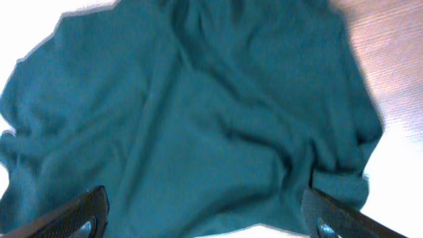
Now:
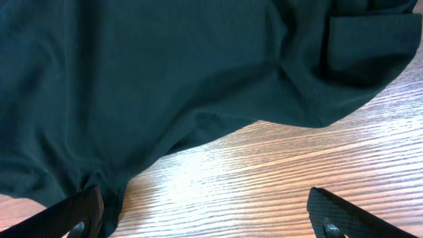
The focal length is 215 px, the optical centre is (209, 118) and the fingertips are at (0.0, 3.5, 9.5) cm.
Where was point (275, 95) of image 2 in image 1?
[277, 211]
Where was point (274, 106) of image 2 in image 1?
[276, 218]
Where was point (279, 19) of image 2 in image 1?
[282, 165]
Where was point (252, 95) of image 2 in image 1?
[261, 208]
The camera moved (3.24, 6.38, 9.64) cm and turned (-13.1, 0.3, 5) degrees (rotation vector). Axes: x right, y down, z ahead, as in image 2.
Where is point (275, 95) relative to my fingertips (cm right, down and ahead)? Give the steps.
Match in image 1: (277, 211)
Lens distortion: small
With the camera's turn undone = (277, 211) rotated by (13.1, -0.3, -5) degrees = (277, 151)
Disparity in y = 151 - 95 = 56 px
Pixels from centre = 151 - 118 = 33 px
Depth = (focal length * move down - pixels from centre * move ahead) / disparity = (215 * 6.38 - 33 * 9.64) / 56 = (1371.7 - 318.12) / 56 = 1053.58 / 56 = 18.8 cm
Right of the camera = (x - centre x) * depth / focal length = (275 - 209) * 18.8 / 215 = 5.8 cm
Down from the camera = (y - centre y) * depth / focal length = (95 - 118) * 18.8 / 215 = -2.0 cm
Offset = (right, down, depth) - fingertips = (5.8, -2.0, 18.8) - (0.0, 3.5, 9.5) = (5.8, -5.5, 9.3) cm
Is that point where the fingertips would close? no
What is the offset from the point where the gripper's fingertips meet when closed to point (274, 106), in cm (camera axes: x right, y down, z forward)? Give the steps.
Match in image 1: (276, 218)
Lens distortion: small
With the camera's turn undone = (276, 218) rotated by (13.1, -0.3, -5) degrees = (276, 157)
Disparity in y = 157 - 106 = 51 px
Pixels from centre = 157 - 118 = 39 px
Depth = (focal length * move down - pixels from centre * move ahead) / disparity = (215 * 6.38 - 39 * 9.64) / 51 = (1371.7 - 375.96) / 51 = 995.74 / 51 = 19.5 cm
Right of the camera = (x - centre x) * depth / focal length = (274 - 209) * 19.5 / 215 = 5.9 cm
Down from the camera = (y - centre y) * depth / focal length = (106 - 118) * 19.5 / 215 = -1.1 cm
Offset = (right, down, depth) - fingertips = (5.9, -1.1, 19.5) - (0.0, 3.5, 9.5) = (5.9, -4.6, 10.0) cm
Is that point where the fingertips would close? no
